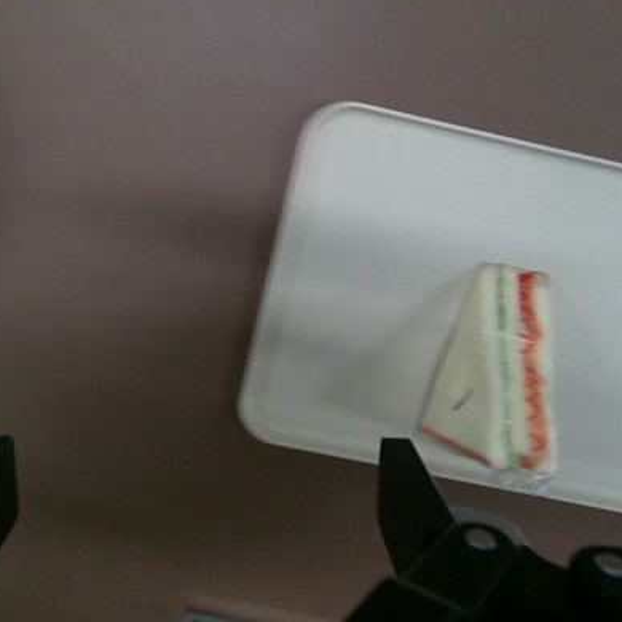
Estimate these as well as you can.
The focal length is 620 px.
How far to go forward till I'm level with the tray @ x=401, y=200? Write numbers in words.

twenty-nine centimetres

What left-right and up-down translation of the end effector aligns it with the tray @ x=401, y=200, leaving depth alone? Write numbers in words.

twelve centimetres to the right, then four centimetres up

